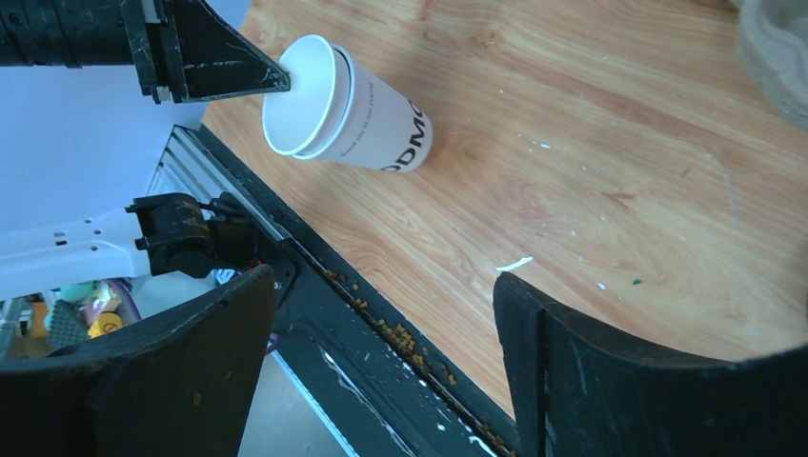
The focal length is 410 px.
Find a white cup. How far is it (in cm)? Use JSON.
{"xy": [343, 121], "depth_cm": 28.6}
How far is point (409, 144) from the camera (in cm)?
34.9
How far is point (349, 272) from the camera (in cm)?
48.6
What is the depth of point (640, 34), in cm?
32.1
